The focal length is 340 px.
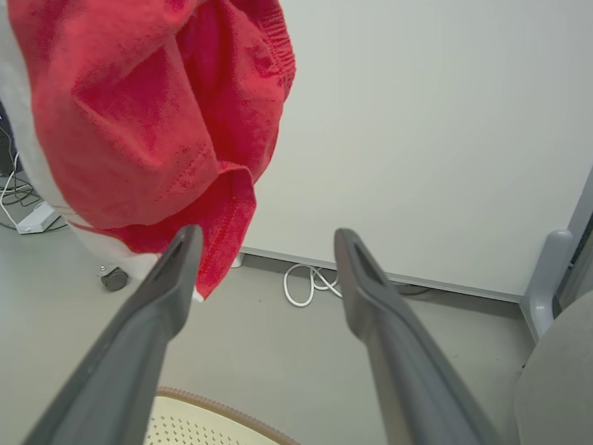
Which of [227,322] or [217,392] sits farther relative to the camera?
[227,322]

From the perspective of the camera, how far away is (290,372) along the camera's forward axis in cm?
64.5

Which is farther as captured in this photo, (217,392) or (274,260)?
(274,260)

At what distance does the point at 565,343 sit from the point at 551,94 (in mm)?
382

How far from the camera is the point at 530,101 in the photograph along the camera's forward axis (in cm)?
55.2

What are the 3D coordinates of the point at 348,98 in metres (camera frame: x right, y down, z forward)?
(0.095, -0.229, 0.628)

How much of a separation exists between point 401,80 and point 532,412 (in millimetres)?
514

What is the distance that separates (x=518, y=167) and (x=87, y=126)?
0.684 m

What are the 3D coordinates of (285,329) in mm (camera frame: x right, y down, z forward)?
(-24, 234, 739)

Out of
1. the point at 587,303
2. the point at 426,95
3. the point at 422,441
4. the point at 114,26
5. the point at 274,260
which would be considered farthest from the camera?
the point at 274,260

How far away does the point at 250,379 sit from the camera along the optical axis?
2.073 ft

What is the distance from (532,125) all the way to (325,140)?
1.140 feet

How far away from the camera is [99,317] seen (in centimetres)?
75.6

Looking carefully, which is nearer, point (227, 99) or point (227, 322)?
point (227, 99)

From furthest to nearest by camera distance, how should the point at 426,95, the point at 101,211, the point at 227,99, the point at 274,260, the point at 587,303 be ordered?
the point at 274,260
the point at 426,95
the point at 587,303
the point at 227,99
the point at 101,211

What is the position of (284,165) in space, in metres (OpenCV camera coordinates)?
(-0.027, -0.122, 0.730)

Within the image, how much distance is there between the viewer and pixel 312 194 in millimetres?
745

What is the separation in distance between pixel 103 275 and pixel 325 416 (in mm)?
608

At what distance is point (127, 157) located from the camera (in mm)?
99

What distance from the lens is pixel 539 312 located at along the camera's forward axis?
26.86 inches

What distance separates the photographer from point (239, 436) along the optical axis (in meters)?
0.419

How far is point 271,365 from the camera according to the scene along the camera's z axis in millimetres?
660

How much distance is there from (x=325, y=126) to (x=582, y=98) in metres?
0.408
